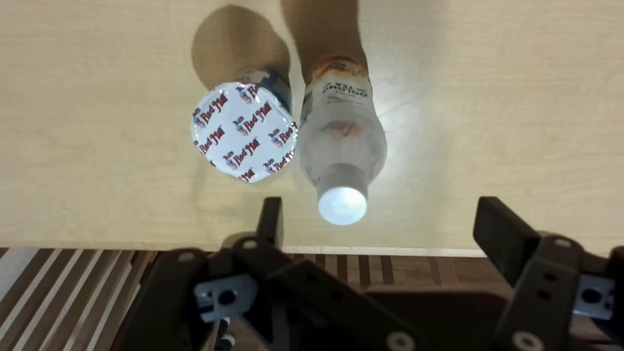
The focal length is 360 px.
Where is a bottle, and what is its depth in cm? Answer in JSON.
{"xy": [344, 141], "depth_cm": 23.0}
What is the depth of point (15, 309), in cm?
67.6
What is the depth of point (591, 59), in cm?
36.1
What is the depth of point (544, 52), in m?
0.36
